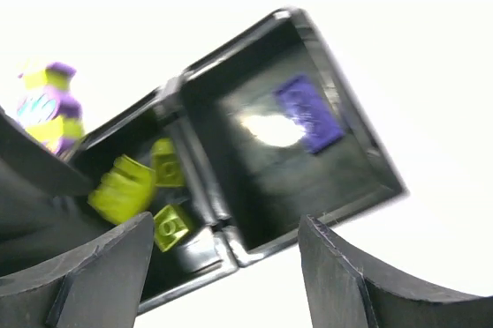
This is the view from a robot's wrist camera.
Hey, can you tell me if the purple lego @ (297, 95) is narrower than 2 inches?
A. No
B. Yes
-> B
To get the purple lego @ (297, 95) over to the block @ (125, 192), would it have to go right or left in the image?
A. right
B. left
-> B
Which horizontal direction does the yellow-green lego @ (165, 164) take toward the purple lego @ (297, 95) in this image, right or left?
A. right
B. left
-> A
in the picture, is the yellow-green lego @ (165, 164) down or up relative to the purple lego @ (297, 95)?
A. down
B. up
-> A
Is the block @ (125, 192) narrow enough for gripper fingers that max out at 4 inches?
A. No
B. Yes
-> B
The block @ (125, 192) stays where it is. Does the purple lego @ (297, 95) need to move up or down in the image to get there?
A. down
B. up
-> A
